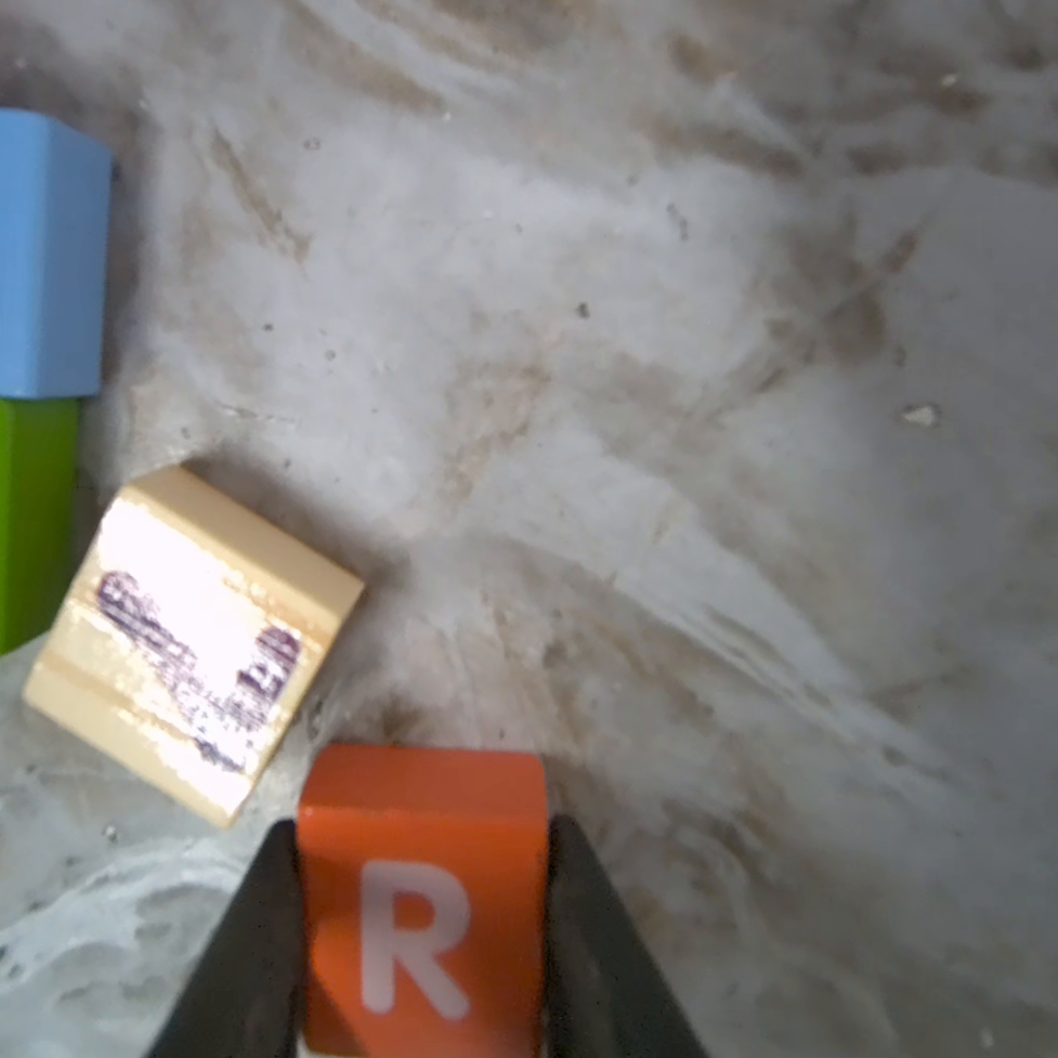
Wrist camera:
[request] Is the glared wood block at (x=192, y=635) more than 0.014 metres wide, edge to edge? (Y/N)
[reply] Y
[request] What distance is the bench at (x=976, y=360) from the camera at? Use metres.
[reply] 0.09 metres
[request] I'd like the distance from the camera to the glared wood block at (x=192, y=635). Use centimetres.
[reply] 8 centimetres
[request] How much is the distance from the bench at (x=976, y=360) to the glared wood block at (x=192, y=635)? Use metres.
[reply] 0.10 metres
